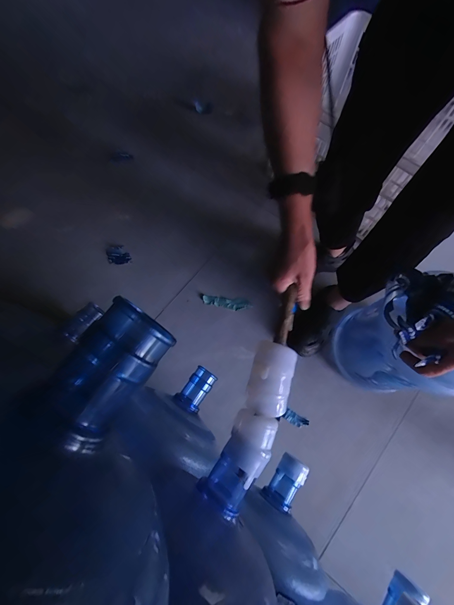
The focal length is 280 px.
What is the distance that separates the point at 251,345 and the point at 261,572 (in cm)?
58.7

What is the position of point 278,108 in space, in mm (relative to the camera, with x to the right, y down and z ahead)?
(61, -232, 332)

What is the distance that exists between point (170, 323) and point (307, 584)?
67.6cm

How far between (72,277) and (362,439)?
1102 mm

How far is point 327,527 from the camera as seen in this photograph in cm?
74.2

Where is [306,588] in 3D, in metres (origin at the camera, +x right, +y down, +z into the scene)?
(0.125, 0.450, 0.439)

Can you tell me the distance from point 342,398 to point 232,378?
33.9 cm

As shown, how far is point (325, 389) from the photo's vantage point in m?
0.852

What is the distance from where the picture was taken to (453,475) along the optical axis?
80.4cm

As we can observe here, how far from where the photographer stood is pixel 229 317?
92.3cm

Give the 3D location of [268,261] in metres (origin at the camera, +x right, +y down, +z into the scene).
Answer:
(0.143, -0.140, 0.959)

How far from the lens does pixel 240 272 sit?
967 mm

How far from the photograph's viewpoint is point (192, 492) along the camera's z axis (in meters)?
0.371

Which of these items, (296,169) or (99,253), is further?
(99,253)

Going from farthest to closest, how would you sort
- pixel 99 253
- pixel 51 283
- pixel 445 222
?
pixel 99 253 > pixel 51 283 > pixel 445 222

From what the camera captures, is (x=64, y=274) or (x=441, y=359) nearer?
(x=441, y=359)

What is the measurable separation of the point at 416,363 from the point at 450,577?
0.732 m

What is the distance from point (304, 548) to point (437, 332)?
0.438m

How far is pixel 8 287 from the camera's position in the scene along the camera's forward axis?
871 millimetres

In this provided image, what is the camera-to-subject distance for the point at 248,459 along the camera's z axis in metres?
0.348

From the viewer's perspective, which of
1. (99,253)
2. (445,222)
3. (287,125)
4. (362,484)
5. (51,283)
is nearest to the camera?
(287,125)

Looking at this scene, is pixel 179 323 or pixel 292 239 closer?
pixel 292 239

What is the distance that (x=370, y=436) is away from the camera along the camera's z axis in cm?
81.3
